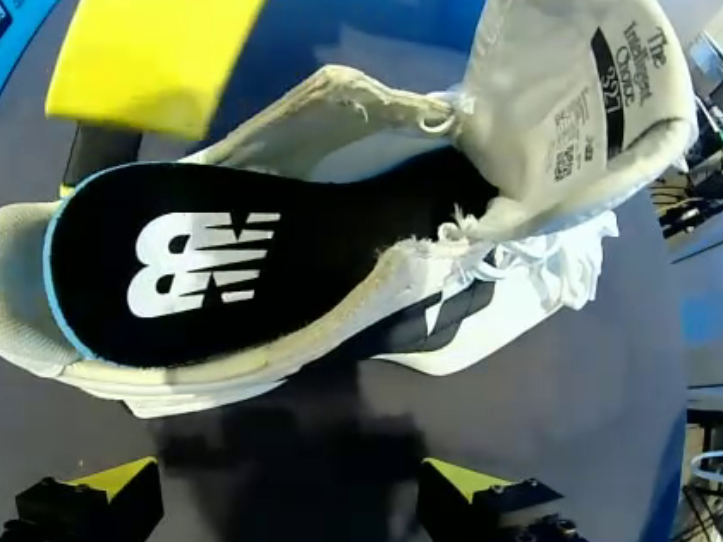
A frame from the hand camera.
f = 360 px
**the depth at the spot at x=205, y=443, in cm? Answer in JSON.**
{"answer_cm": 15.1}

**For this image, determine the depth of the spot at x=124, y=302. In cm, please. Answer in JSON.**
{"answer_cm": 7.8}

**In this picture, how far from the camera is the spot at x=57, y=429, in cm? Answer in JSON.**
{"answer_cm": 13.2}

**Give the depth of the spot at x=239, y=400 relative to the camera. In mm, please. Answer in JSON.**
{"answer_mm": 160}

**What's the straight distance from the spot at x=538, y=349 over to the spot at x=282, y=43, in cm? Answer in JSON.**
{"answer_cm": 28.3}

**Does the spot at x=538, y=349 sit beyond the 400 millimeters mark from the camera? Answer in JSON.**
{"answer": false}

